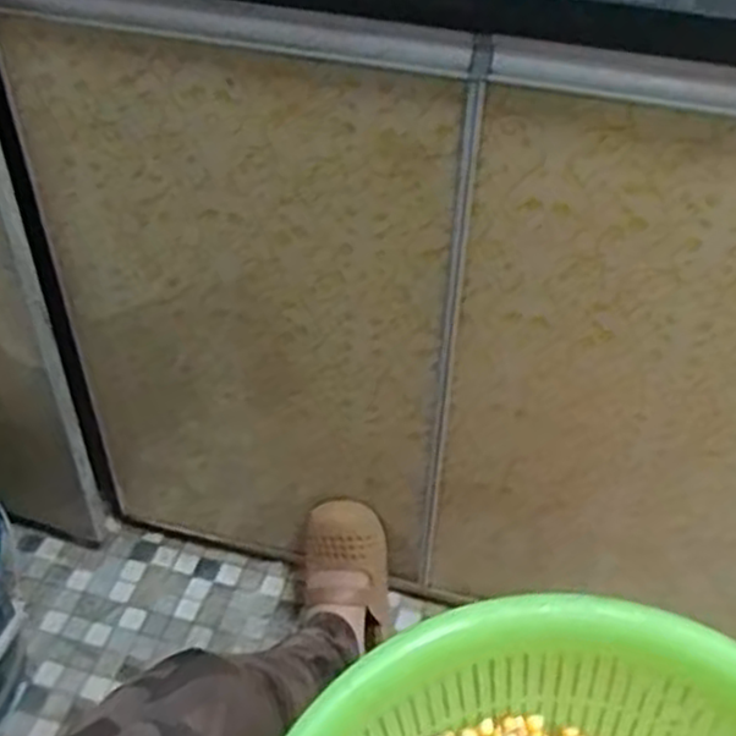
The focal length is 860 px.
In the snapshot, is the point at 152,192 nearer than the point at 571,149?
No

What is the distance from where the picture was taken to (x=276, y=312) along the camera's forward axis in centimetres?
82.8

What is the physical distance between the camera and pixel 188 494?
1187 mm

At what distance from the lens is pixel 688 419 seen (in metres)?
0.776

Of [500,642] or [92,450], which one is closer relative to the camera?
[500,642]

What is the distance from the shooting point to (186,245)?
0.822m

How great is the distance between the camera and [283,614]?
1124 mm

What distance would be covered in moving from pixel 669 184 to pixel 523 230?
0.389ft

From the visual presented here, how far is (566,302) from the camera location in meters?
0.735

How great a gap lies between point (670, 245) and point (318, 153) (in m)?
0.290

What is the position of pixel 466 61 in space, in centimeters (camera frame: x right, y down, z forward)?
(7.1, -22.0, 60.2)

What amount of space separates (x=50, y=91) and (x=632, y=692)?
0.631m

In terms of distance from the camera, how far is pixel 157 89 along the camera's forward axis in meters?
0.704

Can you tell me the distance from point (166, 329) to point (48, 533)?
1.428 feet

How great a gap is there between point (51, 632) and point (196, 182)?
2.095 ft

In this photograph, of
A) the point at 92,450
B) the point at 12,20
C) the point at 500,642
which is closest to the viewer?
the point at 500,642

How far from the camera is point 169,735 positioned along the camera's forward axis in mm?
577

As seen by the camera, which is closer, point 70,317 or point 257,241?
point 257,241

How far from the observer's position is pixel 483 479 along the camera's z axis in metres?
0.918

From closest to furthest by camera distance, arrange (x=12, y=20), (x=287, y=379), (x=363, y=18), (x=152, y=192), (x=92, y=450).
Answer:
(x=363, y=18), (x=12, y=20), (x=152, y=192), (x=287, y=379), (x=92, y=450)

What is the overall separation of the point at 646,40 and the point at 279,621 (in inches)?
32.98

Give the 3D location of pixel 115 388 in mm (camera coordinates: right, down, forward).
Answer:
(-305, 23, 1057)

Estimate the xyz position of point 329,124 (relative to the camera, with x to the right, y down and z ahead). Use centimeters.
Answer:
(-3.1, -19.4, 67.2)
